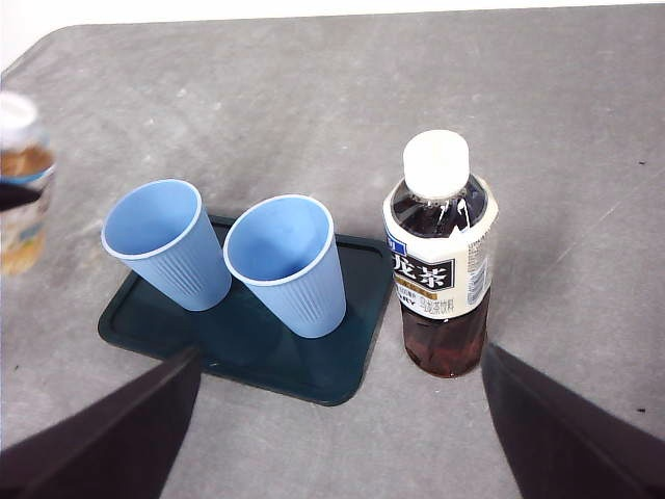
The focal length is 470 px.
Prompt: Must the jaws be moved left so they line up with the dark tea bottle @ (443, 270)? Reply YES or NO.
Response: NO

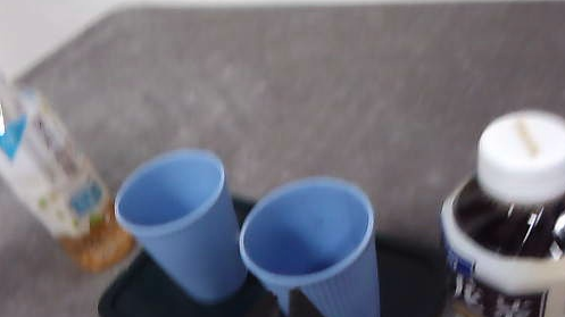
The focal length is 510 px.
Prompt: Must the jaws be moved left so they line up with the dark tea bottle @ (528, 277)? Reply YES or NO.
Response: NO

